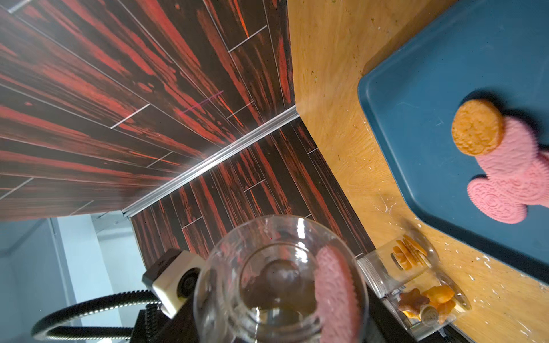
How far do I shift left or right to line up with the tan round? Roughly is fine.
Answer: Right: 155 millimeters
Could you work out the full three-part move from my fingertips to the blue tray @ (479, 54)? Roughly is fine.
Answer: Right: 140 millimeters, up: 96 millimeters and forward: 93 millimeters
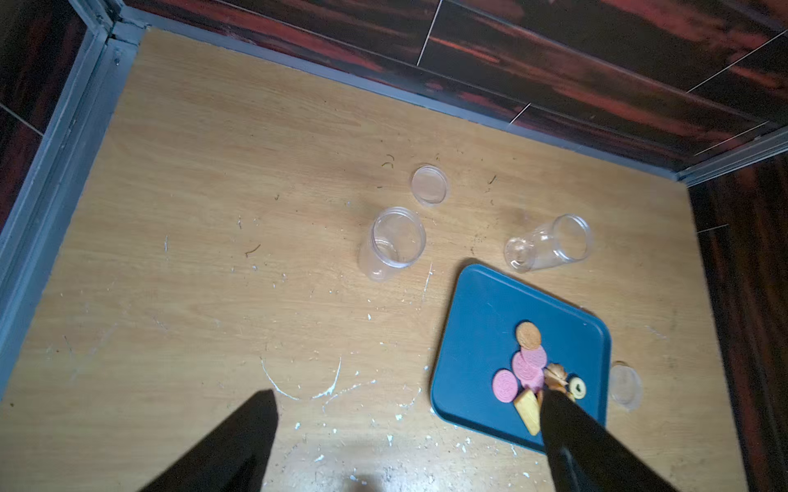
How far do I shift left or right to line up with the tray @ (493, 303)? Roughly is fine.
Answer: Right: 147 millimeters
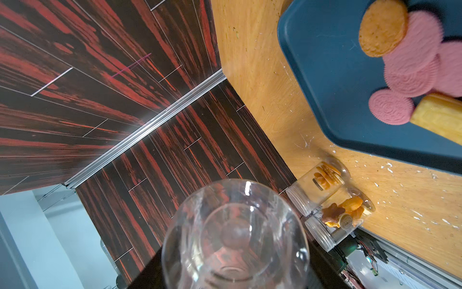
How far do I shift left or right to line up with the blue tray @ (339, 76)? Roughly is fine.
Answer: Right: 139 millimeters
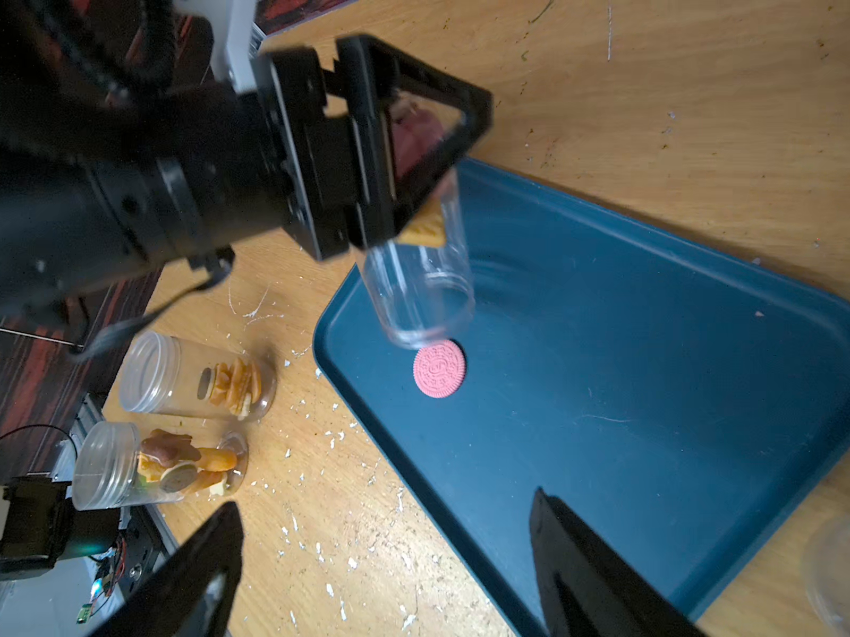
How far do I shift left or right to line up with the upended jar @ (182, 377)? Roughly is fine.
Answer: Left: 174 millimeters
